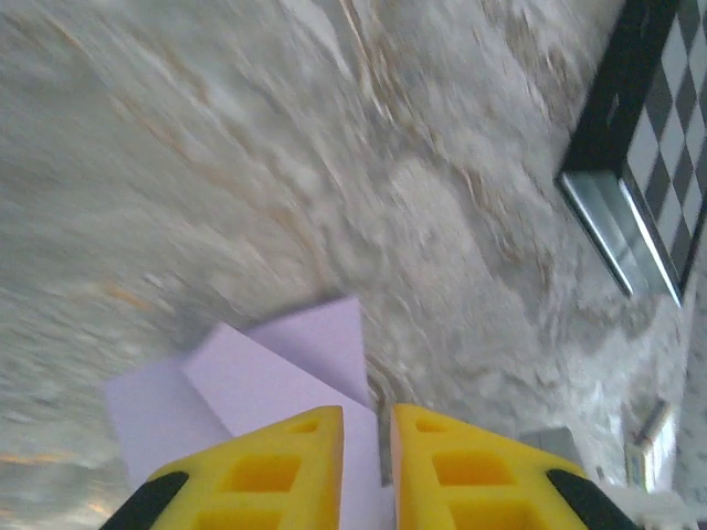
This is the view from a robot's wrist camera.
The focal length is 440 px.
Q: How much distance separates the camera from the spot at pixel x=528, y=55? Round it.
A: 26 centimeters
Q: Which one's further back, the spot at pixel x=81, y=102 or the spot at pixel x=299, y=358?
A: the spot at pixel x=299, y=358
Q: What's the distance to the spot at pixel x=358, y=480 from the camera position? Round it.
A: 20 centimeters
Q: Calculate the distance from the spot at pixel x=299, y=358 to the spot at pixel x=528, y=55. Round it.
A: 22 centimeters
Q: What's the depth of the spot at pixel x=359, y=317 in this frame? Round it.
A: 19 centimeters
